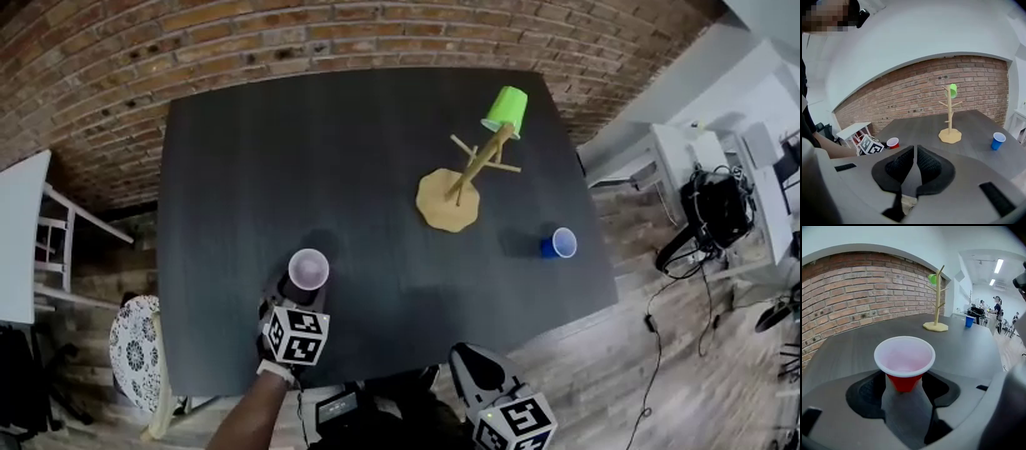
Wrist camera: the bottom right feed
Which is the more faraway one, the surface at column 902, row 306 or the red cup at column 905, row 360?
Probably the surface at column 902, row 306.
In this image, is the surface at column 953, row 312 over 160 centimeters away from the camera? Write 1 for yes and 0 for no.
0
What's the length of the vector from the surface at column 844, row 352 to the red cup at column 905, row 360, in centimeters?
approx 28.6 centimeters
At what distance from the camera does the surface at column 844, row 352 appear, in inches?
I'd say 7.3 inches.
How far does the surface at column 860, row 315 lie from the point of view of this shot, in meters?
0.441 meters, roughly.
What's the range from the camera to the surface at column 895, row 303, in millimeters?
The camera is 627 millimeters from the surface at column 895, row 303.
